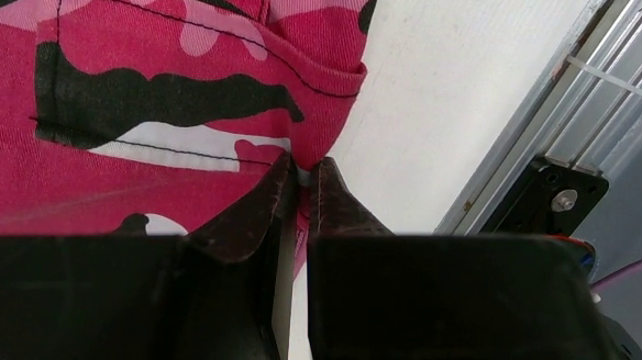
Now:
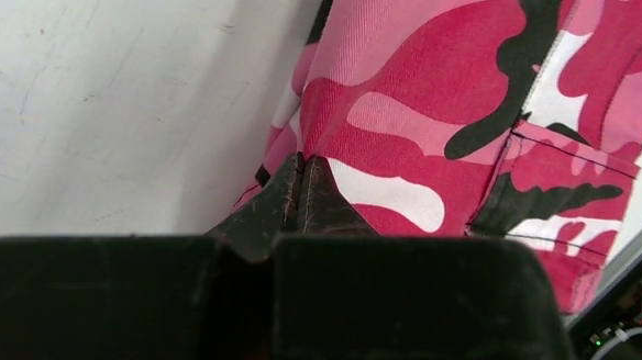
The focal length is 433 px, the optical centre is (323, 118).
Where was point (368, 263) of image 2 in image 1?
on the gripper
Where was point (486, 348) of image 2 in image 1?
on the gripper
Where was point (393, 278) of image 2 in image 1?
on the gripper
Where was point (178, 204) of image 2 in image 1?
out of view
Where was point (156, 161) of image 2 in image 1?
out of view
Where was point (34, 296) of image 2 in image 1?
on the gripper
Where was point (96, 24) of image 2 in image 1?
out of view
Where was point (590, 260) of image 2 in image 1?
hidden
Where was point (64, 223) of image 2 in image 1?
out of view
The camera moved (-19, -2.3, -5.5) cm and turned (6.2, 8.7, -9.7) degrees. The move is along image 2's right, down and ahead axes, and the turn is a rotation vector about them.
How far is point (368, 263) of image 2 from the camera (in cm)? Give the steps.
Match in image 1: it moves with the camera, so can't triangulate
Depth by eye ~ 3.3 cm
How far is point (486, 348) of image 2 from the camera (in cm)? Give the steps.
Match in image 1: it moves with the camera, so can't triangulate
Depth by eye ~ 2.9 cm
